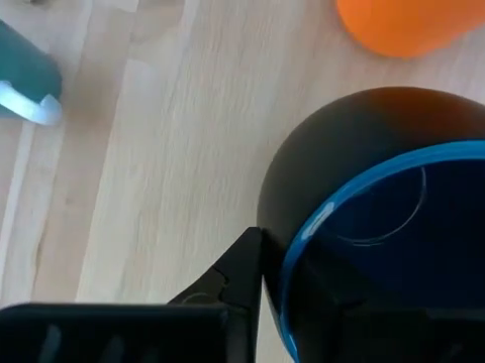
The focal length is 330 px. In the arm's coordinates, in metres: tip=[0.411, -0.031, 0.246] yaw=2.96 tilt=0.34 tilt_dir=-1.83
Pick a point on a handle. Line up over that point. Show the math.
Handle: at (41, 112)
Going straight down, the gripper lands at: (248, 200)
Error right in the picture ≈ -0.171 m
Error up in the picture ≈ 0.077 m
Picture right, in the arm's axes = (cos(yaw), sin(yaw)) = (cos(2.96), sin(2.96)) = (-0.984, 0.181)
Picture up, in the arm's axes = (-sin(yaw), cos(yaw)) = (-0.181, -0.984)
Move = error right * picture right + error up * picture up = -0.171 * (-0.984, 0.181) + 0.077 * (-0.181, -0.984) = (0.154, -0.107) m
Goal = tip + move = (0.411, -0.031) + (0.154, -0.107) = (0.565, -0.138) m
Length of the move = sqrt(0.154^2 + (-0.107)^2) = 0.188 m
Already lined up (within 0.02 m)? 0.188 >= 0.02, so no
